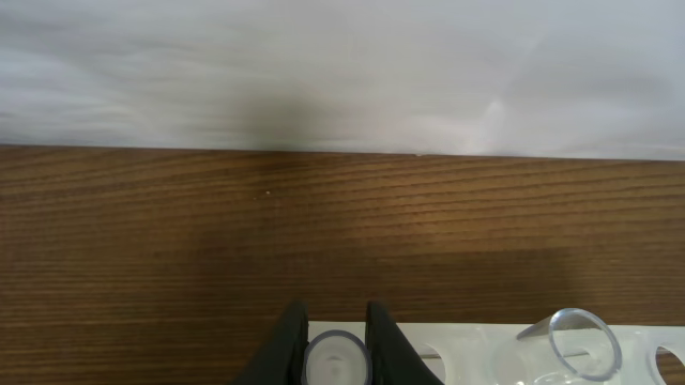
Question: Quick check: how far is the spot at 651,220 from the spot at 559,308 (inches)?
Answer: I get 4.4in.

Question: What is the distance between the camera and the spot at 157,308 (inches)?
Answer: 8.1in.

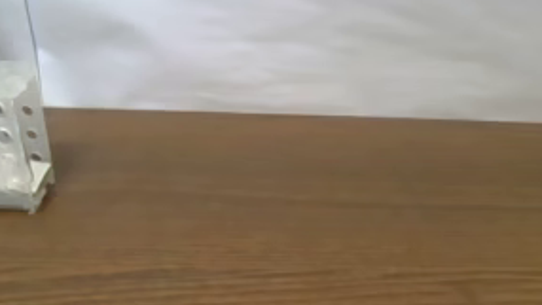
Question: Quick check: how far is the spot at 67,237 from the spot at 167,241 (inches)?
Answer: I get 2.7in.

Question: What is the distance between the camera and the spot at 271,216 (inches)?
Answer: 18.1in.

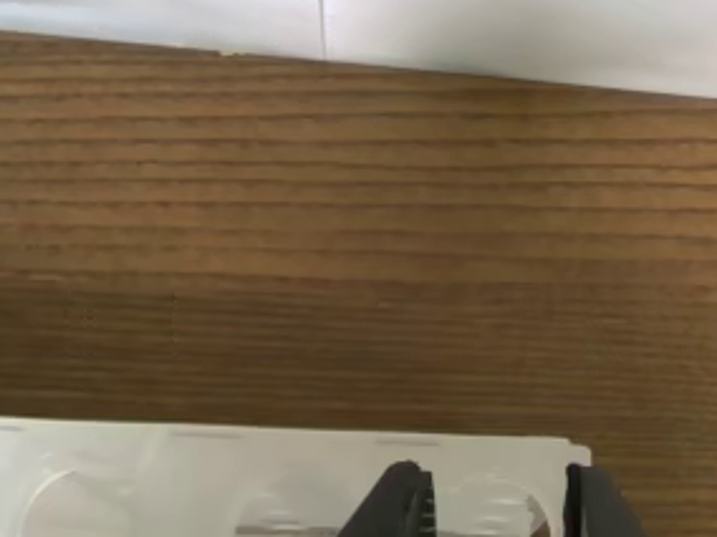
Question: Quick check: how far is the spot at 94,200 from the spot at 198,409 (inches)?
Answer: I get 2.9in.

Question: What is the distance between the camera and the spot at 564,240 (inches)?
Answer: 9.7in.

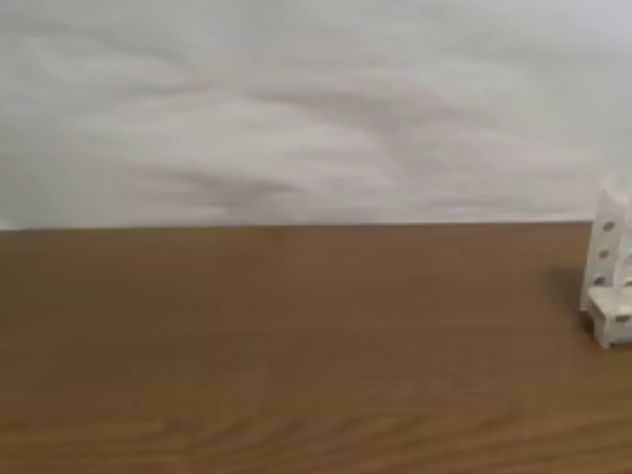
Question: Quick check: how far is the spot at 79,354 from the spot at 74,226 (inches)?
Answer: I get 7.9in.

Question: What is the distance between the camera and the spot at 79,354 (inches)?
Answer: 18.4in.

